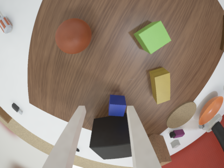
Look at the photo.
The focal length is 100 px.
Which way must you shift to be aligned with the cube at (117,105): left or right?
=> Right
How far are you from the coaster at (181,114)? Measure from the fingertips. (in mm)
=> About 182 millimeters
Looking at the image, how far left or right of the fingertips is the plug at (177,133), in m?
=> 0.182 meters right
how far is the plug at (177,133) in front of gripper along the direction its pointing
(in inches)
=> About 1.2 inches
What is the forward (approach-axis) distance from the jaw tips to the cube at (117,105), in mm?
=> About 19 millimeters
